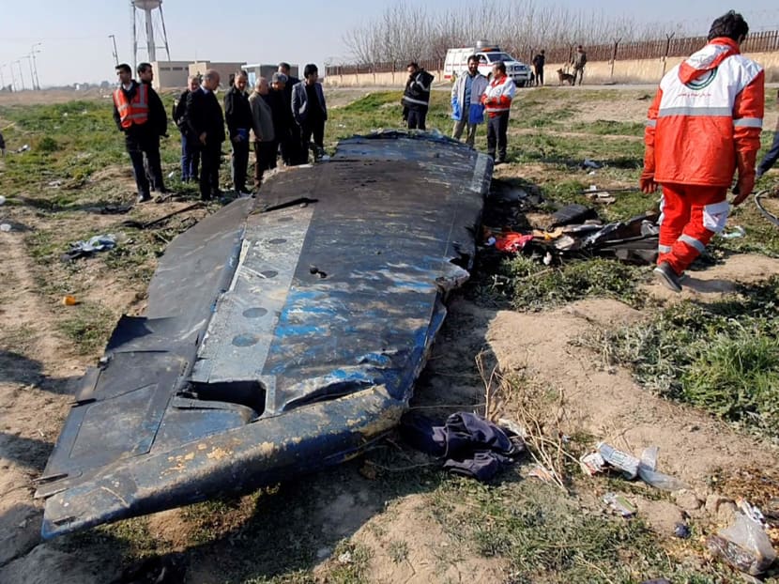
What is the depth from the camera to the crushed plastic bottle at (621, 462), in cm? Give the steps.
Edge pixels: (597, 447), (638, 471)
Actual size across the view ≈ 21.6 cm
Size in pixels = √((638 − 597)² + (471 − 447)²) = 48 px
Focal length ≈ 570 px
Depth = focal length × actual size ÷ size in pixels = 570 × 21.6 ÷ 48 = 256.5 cm
